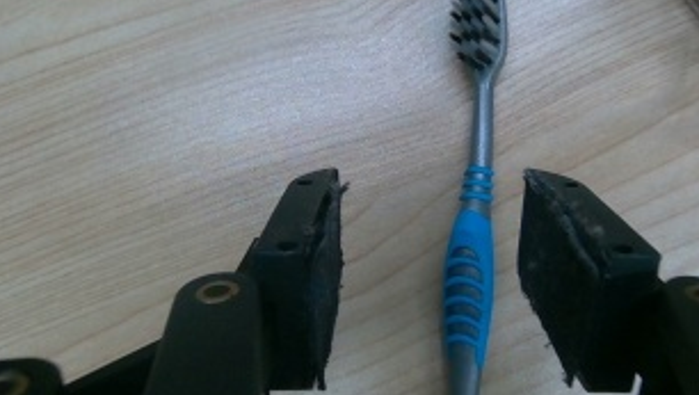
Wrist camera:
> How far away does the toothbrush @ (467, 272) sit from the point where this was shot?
12.3 centimetres
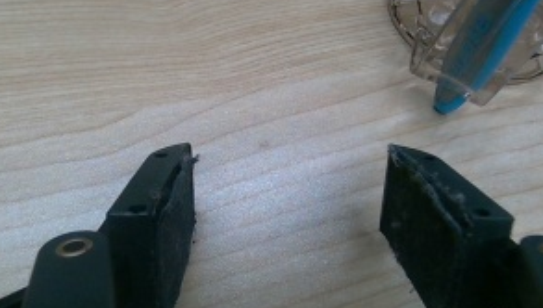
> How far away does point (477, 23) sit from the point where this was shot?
10.4 centimetres
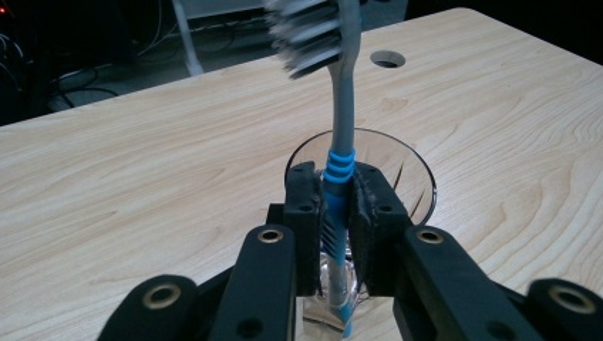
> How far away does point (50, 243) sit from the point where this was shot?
24.2 centimetres
